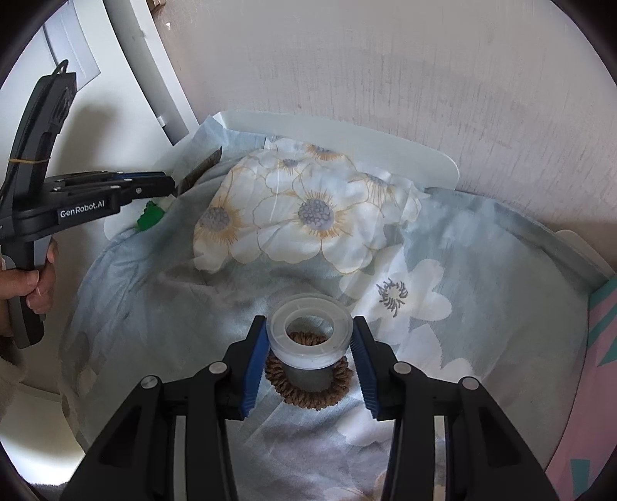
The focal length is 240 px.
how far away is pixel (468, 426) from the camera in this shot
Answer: ~46mm
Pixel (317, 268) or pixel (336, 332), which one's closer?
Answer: pixel (336, 332)
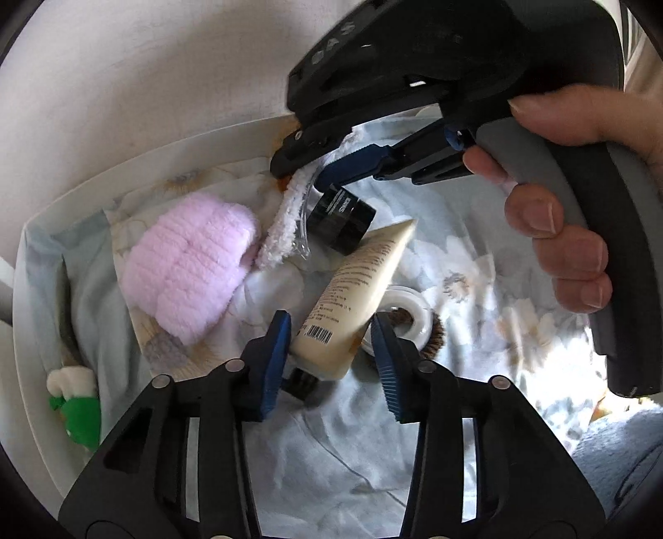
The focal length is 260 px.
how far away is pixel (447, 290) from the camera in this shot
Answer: ~178mm
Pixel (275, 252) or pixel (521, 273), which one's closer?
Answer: pixel (275, 252)
